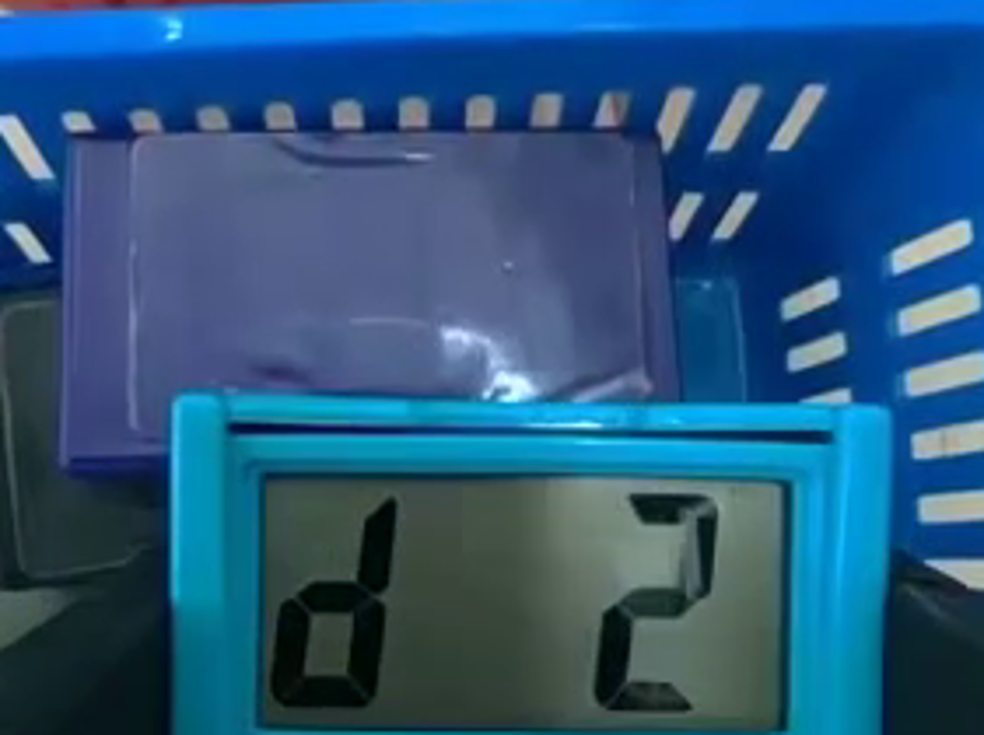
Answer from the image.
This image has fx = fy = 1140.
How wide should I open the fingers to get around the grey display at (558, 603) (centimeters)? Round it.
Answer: 2 cm
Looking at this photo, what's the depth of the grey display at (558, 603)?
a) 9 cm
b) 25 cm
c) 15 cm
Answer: a) 9 cm
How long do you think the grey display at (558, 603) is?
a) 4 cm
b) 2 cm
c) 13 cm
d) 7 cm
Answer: a) 4 cm
